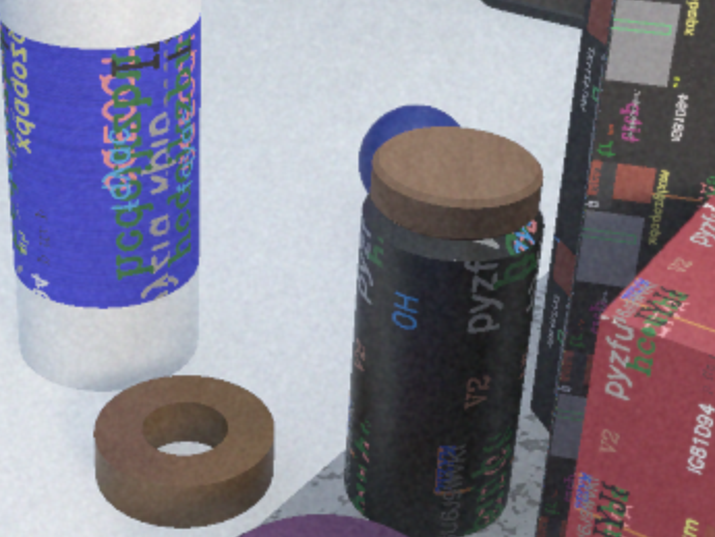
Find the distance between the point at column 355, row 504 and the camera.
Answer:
About 53.8 cm.
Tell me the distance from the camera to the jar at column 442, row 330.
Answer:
Somewhere near 48.1 cm.
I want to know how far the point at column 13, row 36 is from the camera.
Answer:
Depth: 53.2 cm.
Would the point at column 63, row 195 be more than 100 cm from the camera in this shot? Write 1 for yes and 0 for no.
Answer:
0
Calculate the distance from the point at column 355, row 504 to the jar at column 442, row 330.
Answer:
Somewhere around 9.1 cm.
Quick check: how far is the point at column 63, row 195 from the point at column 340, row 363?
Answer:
It's about 14.3 cm.
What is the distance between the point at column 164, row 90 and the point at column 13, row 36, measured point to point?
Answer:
Just about 5.8 cm.
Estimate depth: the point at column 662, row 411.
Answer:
The depth is 31.7 cm.
